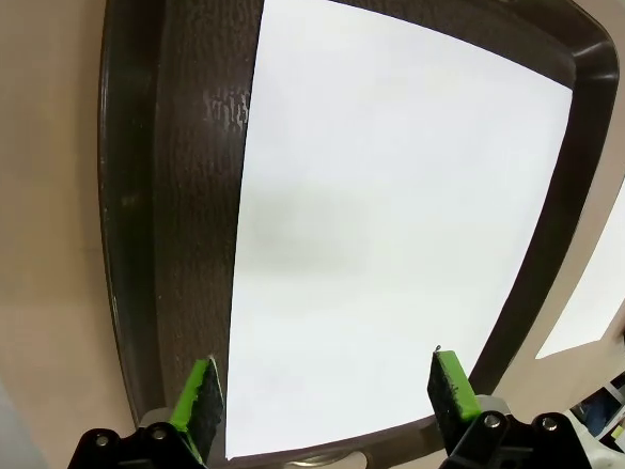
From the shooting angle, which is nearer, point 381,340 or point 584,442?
point 381,340

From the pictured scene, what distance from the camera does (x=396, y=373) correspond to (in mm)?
268

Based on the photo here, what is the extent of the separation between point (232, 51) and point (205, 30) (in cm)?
1.4

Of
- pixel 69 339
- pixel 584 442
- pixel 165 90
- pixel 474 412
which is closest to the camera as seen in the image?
pixel 474 412

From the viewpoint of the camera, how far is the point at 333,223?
0.189 meters

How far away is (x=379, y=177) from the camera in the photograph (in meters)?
0.187

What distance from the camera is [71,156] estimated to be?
13.7 cm

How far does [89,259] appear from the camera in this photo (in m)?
0.159

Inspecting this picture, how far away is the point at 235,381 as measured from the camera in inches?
8.43

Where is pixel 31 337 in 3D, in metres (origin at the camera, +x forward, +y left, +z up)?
(0.163, 0.151, -0.054)

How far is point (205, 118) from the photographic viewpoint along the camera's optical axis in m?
0.146

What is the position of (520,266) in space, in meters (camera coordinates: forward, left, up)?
(0.267, -0.161, -0.024)

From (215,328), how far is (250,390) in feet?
0.185

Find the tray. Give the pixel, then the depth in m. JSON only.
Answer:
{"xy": [178, 197], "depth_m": 0.157}

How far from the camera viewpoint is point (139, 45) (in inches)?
4.68

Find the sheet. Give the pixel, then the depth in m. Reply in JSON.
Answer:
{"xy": [391, 229], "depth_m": 0.204}

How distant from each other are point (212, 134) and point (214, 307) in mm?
86

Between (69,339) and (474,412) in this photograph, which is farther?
(69,339)

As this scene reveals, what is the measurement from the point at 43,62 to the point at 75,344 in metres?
0.143
